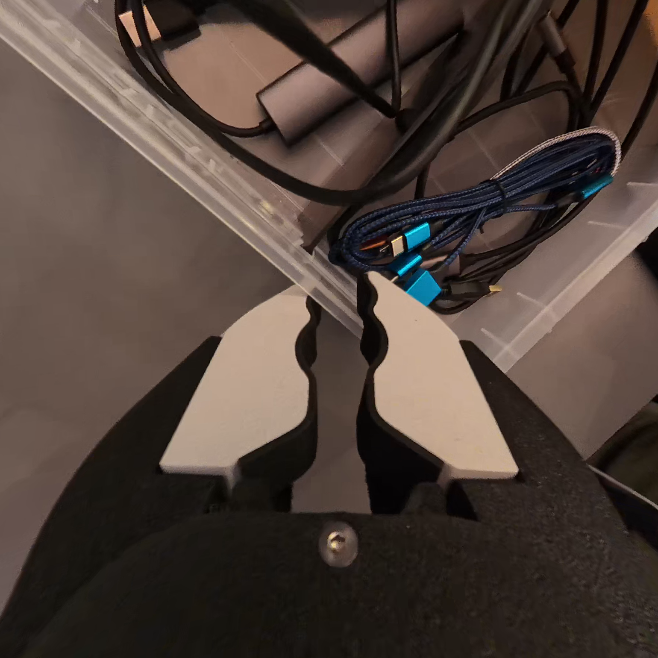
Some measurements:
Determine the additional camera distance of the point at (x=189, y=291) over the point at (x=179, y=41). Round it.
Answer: ~2 inches.
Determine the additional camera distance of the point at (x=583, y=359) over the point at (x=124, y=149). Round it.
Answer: ~4 inches.
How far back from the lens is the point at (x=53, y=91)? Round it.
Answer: ~6 inches.
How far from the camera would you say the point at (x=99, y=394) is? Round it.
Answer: ~9 inches.
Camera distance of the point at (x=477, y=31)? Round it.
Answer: ~6 inches.
